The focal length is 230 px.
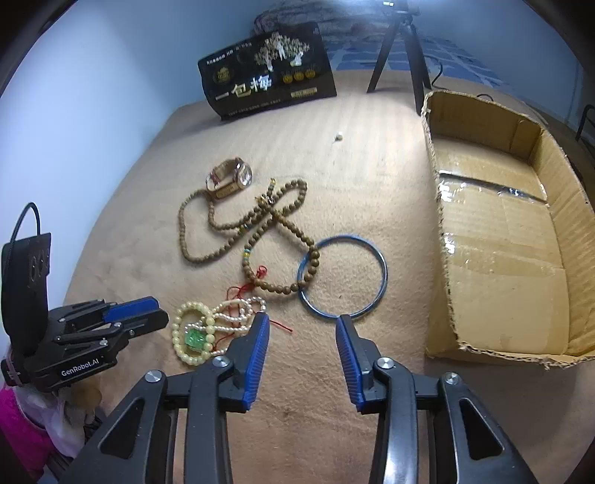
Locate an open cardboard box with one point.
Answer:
(502, 231)

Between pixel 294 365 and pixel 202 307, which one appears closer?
pixel 294 365

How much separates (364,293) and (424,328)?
0.053 meters

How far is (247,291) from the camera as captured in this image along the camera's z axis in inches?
7.60

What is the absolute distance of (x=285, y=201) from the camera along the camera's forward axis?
9.00 inches

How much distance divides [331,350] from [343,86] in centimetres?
45.1

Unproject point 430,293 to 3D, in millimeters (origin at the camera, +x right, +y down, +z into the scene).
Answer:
(98, 26, 150)

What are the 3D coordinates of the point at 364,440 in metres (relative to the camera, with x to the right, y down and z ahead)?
(0.045, 0.124, 0.115)

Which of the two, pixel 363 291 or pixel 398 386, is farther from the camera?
pixel 363 291

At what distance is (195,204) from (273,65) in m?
0.282

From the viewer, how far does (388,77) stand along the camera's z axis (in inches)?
13.41

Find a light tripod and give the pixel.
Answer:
(416, 63)

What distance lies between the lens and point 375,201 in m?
0.199

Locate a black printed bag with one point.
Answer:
(268, 82)

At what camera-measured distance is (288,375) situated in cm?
15.2

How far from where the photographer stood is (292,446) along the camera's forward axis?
0.125 m

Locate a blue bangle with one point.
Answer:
[344, 276]

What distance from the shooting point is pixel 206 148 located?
0.350 m

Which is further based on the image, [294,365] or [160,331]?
[160,331]

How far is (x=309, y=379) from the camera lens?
14.7 cm

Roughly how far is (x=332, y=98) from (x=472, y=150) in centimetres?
25.5
